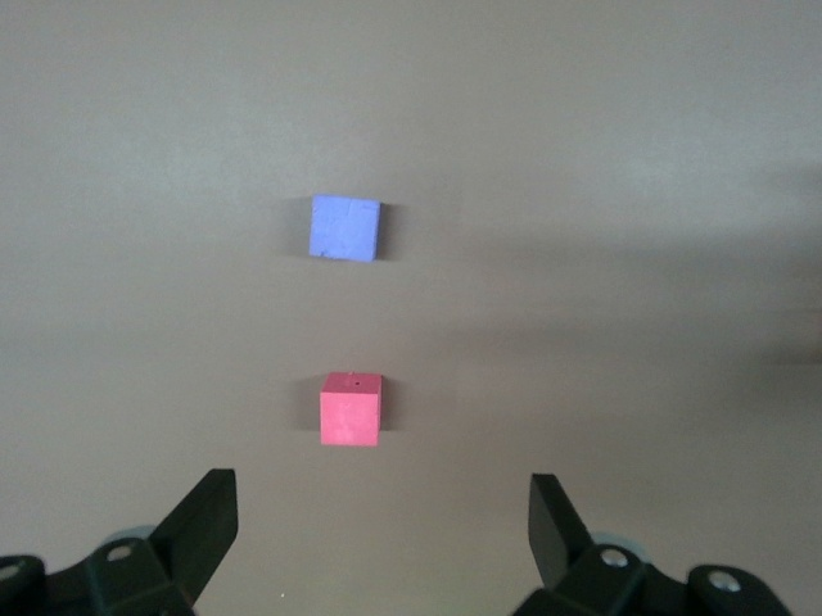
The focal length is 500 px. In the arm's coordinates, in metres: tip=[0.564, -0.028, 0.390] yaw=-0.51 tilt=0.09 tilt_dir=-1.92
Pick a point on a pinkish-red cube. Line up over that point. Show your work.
Pinkish-red cube: pixel (349, 397)
Going straight down, the gripper lands at: (400, 307)
Error right in the image ≈ -0.054 m
Error up in the image ≈ -0.084 m
Image right, in the arm's axes = (cos(yaw), sin(yaw)) = (cos(-0.51), sin(-0.51)) = (0.873, -0.488)
Image up, in the arm's axes = (-sin(yaw), cos(yaw)) = (0.488, 0.873)
Move = error right × image right + error up × image up = -0.054 × (0.873, -0.488) + (-0.084) × (0.488, 0.873) = (-0.088, -0.047) m
New position = tip + move = (0.564, -0.028) + (-0.088, -0.047) = (0.476, -0.075) m
Length of the move = √((-0.088)² + (-0.047)²) = 0.100 m
Already lined up (within 0.02 m)? 0.100 ≥ 0.02, so no
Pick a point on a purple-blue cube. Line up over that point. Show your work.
Purple-blue cube: pixel (343, 221)
Going straight down, the gripper lands at: (400, 307)
Error right in the image ≈ -0.051 m
Error up in the image ≈ 0.095 m
Image right, in the arm's axes = (cos(yaw), sin(yaw)) = (cos(-0.51), sin(-0.51)) = (0.873, -0.488)
Image up, in the arm's axes = (-sin(yaw), cos(yaw)) = (0.488, 0.873)
Move = error right × image right + error up × image up = -0.051 × (0.873, -0.488) + 0.095 × (0.488, 0.873) = (0.002, 0.108) m
New position = tip + move = (0.564, -0.028) + (0.002, 0.108) = (0.566, 0.080) m
Length of the move = √(0.002² + 0.108²) = 0.108 m
Already lined up (within 0.02 m)? 0.108 ≥ 0.02, so no
